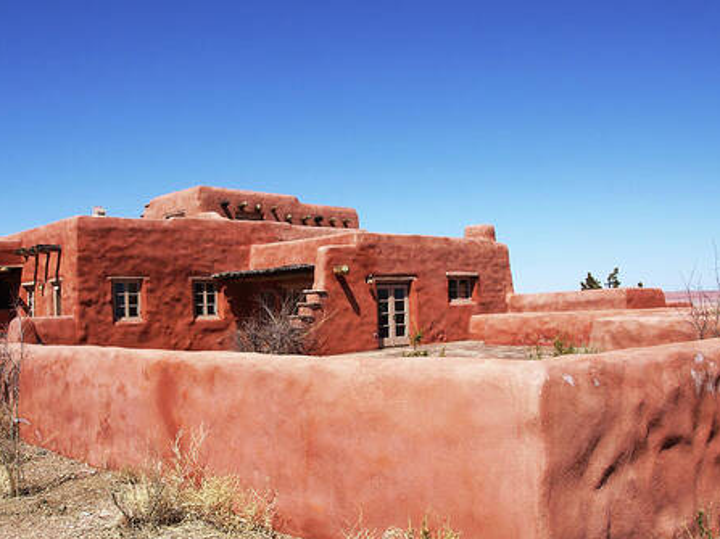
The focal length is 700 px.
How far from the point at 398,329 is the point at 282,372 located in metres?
10.9

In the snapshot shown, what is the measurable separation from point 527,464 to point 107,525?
3271mm

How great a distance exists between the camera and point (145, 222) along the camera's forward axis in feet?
50.0

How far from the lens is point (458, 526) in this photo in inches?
149

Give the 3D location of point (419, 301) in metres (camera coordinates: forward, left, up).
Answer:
(15.90, -1.33, -0.73)

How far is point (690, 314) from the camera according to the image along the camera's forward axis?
9951 millimetres

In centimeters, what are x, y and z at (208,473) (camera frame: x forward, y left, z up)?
(537, 118, -160)

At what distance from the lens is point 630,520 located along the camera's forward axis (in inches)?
159

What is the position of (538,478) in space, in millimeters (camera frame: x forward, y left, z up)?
(3466, -877, -1030)

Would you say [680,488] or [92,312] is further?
[92,312]

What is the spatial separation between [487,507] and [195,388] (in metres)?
2.76

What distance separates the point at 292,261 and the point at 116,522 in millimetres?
10922

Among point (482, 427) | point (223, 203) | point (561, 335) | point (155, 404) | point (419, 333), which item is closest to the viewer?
point (482, 427)

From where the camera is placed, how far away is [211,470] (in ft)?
17.6

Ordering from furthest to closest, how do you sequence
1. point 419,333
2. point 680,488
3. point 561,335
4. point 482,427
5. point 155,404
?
point 419,333
point 561,335
point 155,404
point 680,488
point 482,427

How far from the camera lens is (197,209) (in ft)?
66.1

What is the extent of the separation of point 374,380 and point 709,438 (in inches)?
91.8

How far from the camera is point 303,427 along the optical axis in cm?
468

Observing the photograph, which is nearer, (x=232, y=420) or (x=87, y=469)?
(x=232, y=420)

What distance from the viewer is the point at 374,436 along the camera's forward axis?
4250mm

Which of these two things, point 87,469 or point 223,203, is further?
point 223,203

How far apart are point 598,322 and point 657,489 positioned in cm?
681

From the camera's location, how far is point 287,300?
15998 millimetres
